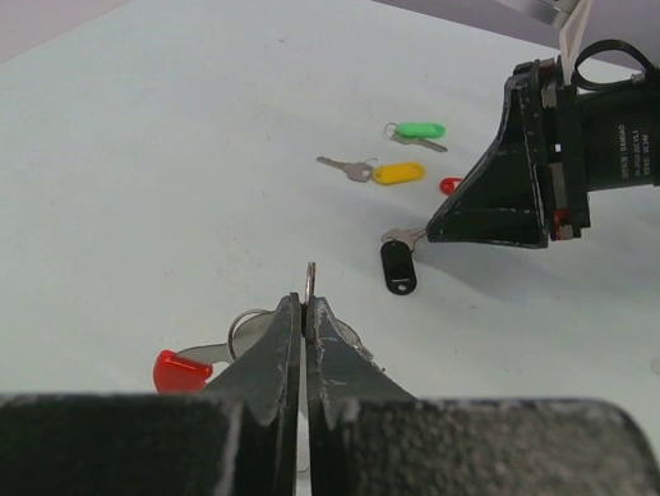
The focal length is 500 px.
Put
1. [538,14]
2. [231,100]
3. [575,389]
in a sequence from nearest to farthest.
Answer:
[538,14] < [575,389] < [231,100]

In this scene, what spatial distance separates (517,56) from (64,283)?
0.554 m

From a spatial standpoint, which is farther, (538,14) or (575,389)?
(575,389)

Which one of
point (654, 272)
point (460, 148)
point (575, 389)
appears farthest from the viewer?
point (460, 148)

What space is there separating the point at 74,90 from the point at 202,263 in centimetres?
28.9

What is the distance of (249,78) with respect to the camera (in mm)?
544

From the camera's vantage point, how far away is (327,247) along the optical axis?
15.14 inches

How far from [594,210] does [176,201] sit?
352 millimetres

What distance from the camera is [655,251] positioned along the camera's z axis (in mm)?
402

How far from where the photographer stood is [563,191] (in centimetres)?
28.6

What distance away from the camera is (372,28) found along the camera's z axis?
0.640 m

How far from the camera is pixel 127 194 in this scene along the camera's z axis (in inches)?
16.17

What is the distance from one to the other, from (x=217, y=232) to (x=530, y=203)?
22.5 centimetres

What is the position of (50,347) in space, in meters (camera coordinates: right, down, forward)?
(-0.181, 0.064, 0.313)

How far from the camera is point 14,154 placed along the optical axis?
0.439 metres

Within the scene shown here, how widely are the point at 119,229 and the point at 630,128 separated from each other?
0.347 m

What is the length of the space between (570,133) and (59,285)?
0.339 meters

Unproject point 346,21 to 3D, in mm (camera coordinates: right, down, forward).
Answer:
(21, -297, 652)

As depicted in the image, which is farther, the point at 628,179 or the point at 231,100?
the point at 231,100

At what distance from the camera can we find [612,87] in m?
0.268

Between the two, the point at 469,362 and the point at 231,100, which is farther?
the point at 231,100

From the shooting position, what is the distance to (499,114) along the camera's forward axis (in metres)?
0.522

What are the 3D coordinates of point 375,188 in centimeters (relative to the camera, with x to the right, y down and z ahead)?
(3.9, -5.1, 43.3)
